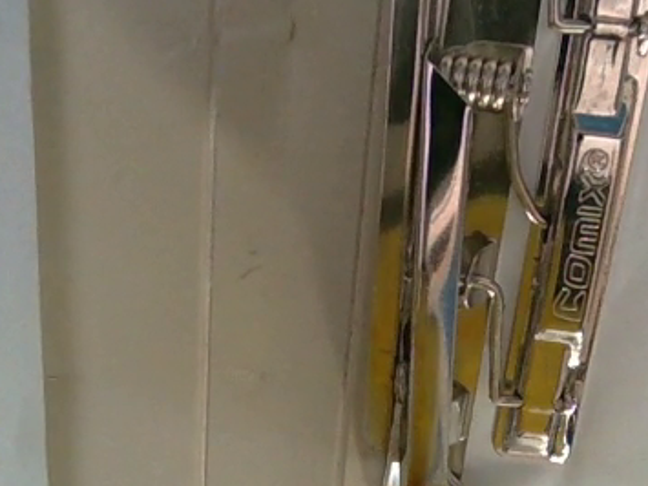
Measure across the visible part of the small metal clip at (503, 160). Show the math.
True size: about 3.0 cm
Opposite edges: (383, 150), (626, 172)
Apparent size = sqrt((626 - 383)^2 + (172 - 150)^2) = 244 px
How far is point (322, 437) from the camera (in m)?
0.103
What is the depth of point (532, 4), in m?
0.081
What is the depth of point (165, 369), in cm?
10.0
